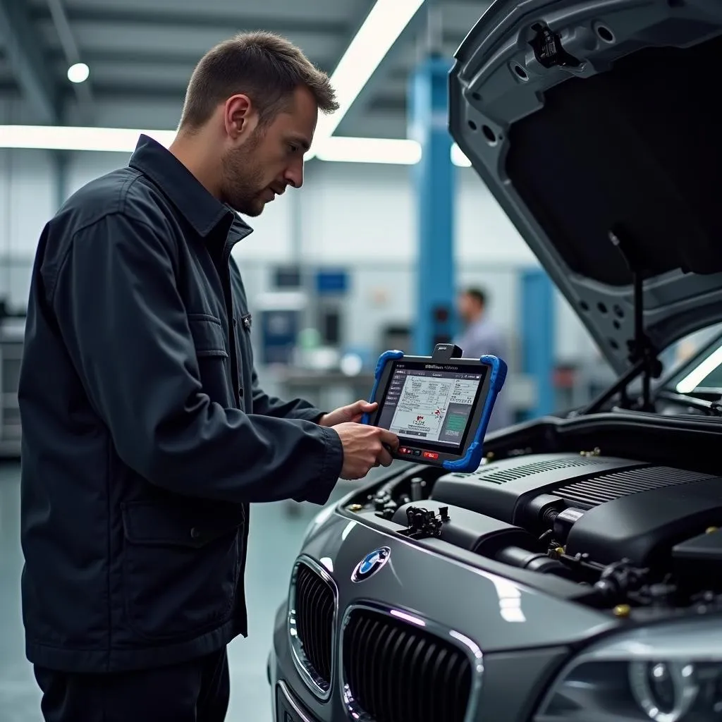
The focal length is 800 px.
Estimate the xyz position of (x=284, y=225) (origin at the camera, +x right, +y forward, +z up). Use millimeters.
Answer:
(-1131, 11836, 1996)

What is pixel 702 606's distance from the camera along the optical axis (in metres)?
0.99

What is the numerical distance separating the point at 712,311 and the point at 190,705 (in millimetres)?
1576

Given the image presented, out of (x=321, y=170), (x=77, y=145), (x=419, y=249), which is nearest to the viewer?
(x=419, y=249)

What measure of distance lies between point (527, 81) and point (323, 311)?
9.65m

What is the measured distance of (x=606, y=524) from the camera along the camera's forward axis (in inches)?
49.6

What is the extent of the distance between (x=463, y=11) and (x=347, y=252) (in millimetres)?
4909

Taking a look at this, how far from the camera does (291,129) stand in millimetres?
1409

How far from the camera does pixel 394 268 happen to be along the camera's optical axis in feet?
39.2

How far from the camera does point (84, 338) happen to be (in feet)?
3.85

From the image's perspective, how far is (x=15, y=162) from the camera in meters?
11.0

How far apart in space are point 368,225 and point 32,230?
4.78 metres

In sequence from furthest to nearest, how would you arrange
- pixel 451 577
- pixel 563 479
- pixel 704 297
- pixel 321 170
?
1. pixel 321 170
2. pixel 704 297
3. pixel 563 479
4. pixel 451 577

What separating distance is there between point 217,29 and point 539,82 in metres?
6.93

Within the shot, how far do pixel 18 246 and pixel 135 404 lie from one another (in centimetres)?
1078

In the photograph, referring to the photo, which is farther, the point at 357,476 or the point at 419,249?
the point at 419,249

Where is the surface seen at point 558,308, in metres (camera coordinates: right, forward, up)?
(3.04, 12.37, 0.81)

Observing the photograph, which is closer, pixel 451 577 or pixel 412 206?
pixel 451 577

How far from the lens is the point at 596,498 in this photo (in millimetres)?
1420

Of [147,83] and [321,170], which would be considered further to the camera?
[321,170]

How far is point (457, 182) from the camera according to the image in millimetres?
12203

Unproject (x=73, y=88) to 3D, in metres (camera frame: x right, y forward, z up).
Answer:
(-3.59, 10.02, 3.41)

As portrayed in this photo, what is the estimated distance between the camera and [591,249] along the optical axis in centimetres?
215
